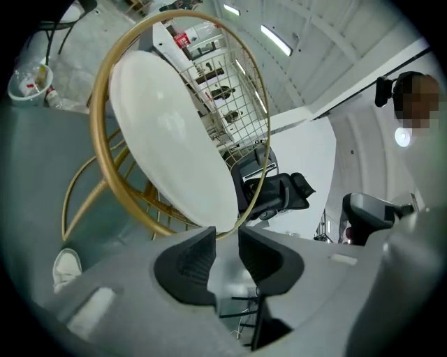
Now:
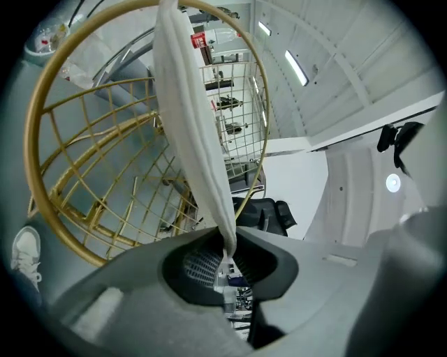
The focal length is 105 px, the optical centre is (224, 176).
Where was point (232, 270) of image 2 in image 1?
hidden
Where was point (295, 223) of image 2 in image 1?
[313, 191]
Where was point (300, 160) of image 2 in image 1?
[305, 130]
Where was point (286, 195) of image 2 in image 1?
[299, 168]
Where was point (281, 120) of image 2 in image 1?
[276, 95]
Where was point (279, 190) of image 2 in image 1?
[291, 164]
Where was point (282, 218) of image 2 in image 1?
[300, 189]
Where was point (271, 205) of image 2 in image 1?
[287, 179]
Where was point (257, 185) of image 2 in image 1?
[269, 164]
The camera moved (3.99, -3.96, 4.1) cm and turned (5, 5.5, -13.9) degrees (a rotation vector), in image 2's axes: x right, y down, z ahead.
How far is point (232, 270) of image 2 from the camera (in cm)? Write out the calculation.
Match in image 1: hidden, so can't triangulate
Depth by eye ≈ 234.5 cm
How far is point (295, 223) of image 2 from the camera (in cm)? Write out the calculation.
Match in image 1: (313, 191)
Lens distortion: too large to triangulate
Depth by eye ≈ 84.4 cm
